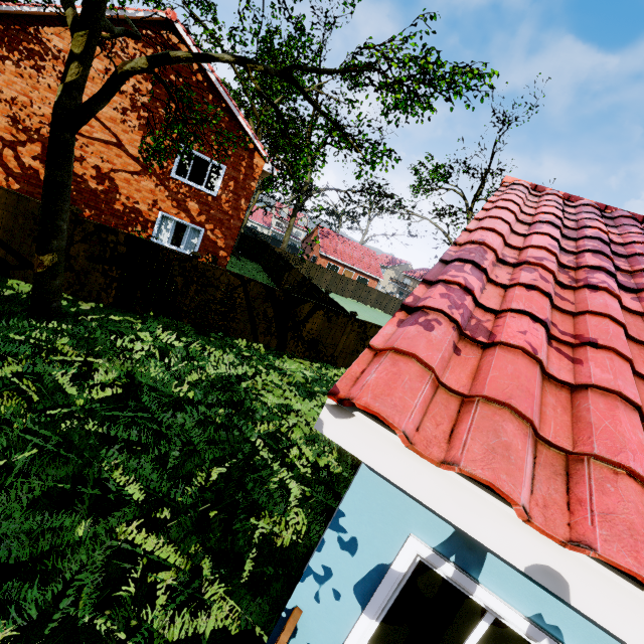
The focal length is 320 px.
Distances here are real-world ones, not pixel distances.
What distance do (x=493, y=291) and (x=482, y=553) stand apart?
77.7 inches

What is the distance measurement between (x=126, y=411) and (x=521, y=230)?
282 inches

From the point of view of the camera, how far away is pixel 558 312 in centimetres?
273

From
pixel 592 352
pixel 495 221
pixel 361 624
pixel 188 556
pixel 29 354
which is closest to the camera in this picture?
pixel 592 352

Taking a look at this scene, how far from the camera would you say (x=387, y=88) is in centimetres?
841

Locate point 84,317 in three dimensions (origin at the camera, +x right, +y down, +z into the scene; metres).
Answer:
(-6.41, -0.12, 8.68)

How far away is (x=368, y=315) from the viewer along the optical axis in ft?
109

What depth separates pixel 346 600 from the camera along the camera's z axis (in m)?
2.45

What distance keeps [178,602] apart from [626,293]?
19.1 ft

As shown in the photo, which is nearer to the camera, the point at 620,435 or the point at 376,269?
the point at 620,435

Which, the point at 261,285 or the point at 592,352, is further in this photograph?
the point at 261,285

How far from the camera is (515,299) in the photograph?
260 cm

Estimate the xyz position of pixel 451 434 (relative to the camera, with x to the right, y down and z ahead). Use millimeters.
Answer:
(662, 574, 1647)

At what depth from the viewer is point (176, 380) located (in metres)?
7.97

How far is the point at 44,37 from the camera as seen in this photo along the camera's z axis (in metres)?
11.5

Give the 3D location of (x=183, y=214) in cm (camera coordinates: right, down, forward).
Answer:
(-637, -494, 1484)

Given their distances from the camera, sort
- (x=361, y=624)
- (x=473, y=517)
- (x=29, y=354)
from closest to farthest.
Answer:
1. (x=473, y=517)
2. (x=361, y=624)
3. (x=29, y=354)

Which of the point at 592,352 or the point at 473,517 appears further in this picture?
the point at 592,352

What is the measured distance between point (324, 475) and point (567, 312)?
612 cm

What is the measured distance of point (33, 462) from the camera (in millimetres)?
4883

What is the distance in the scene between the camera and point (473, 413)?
171cm

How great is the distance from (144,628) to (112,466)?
8.22ft

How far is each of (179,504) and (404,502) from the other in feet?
14.7
